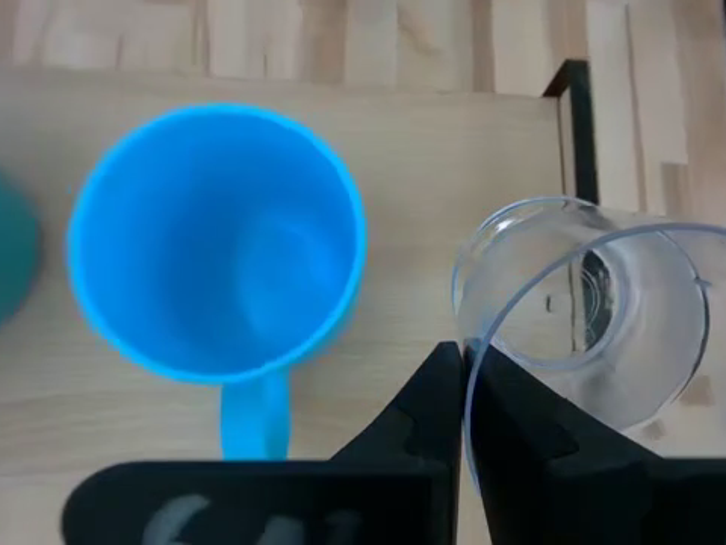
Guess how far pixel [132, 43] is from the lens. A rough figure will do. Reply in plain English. The distance from the camera to pixel [132, 43] is 44 cm.
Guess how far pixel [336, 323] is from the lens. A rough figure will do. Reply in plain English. Measured from the camera, pixel [336, 323] is 16 cm away.
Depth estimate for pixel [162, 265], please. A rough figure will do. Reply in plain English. Seen from the camera, pixel [162, 265] lies at a depth of 20 cm.
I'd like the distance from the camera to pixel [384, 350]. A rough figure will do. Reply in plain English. The estimated depth of pixel [384, 350] from the camera is 25 cm.
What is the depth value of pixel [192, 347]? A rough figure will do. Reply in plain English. The distance from the camera to pixel [192, 347] is 19 cm.
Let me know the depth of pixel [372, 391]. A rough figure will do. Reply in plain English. Pixel [372, 391] lies at roughly 24 cm from the camera.
